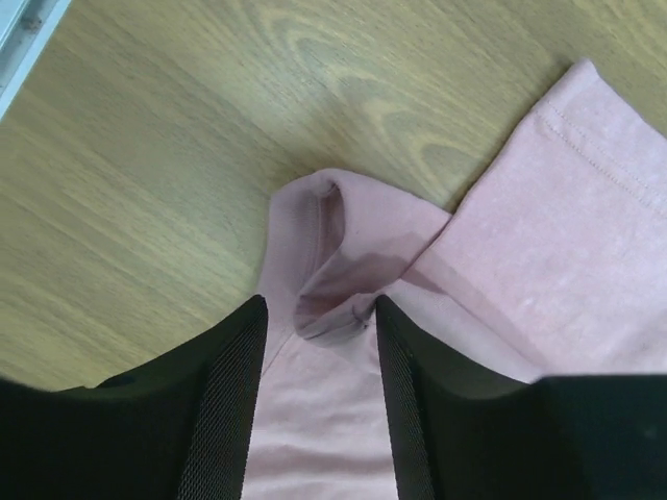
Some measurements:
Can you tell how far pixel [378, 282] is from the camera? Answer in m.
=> 0.189 m.
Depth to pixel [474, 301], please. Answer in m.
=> 0.195 m.
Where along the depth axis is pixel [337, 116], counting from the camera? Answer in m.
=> 0.170 m.
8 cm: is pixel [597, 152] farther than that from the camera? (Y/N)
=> Y.
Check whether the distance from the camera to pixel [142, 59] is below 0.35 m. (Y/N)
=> Y.
